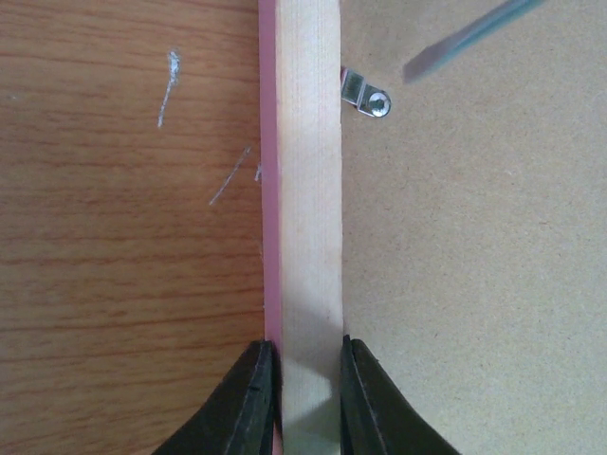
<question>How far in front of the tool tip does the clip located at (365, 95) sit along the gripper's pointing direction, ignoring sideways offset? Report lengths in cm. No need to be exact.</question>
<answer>4 centimetres.</answer>
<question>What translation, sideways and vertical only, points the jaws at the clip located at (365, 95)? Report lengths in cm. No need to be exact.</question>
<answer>Right 2 centimetres, up 6 centimetres.</answer>
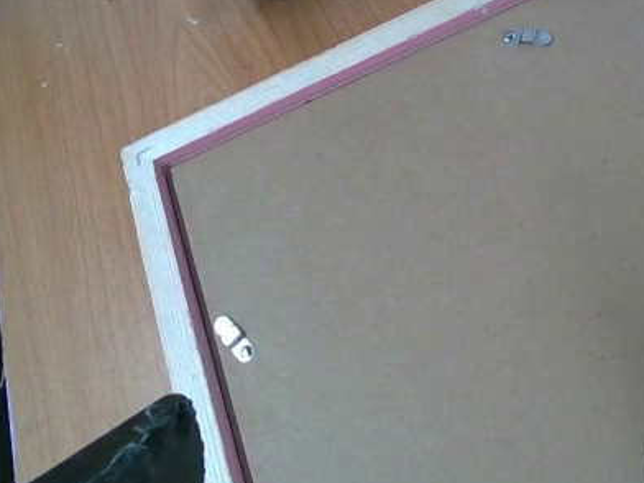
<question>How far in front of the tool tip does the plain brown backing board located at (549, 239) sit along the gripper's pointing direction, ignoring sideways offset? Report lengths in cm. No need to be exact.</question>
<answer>16 centimetres.</answer>
